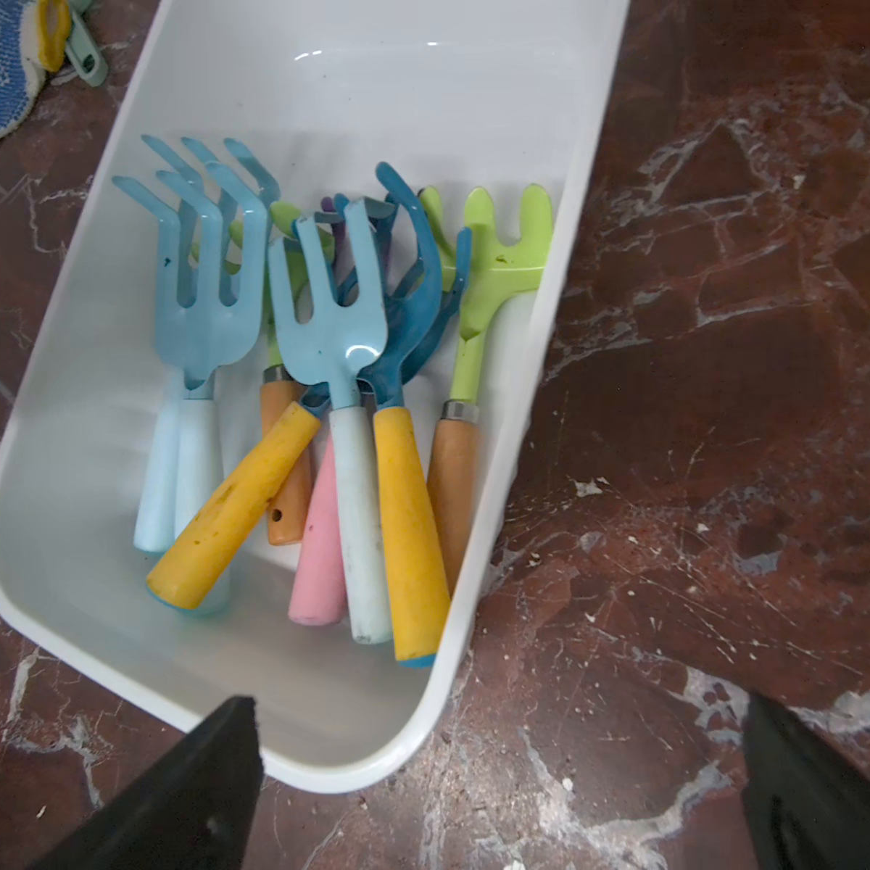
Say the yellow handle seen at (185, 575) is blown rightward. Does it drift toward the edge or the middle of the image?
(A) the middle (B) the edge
A
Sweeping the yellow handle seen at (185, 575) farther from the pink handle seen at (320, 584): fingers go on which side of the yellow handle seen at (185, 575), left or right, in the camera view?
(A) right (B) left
A
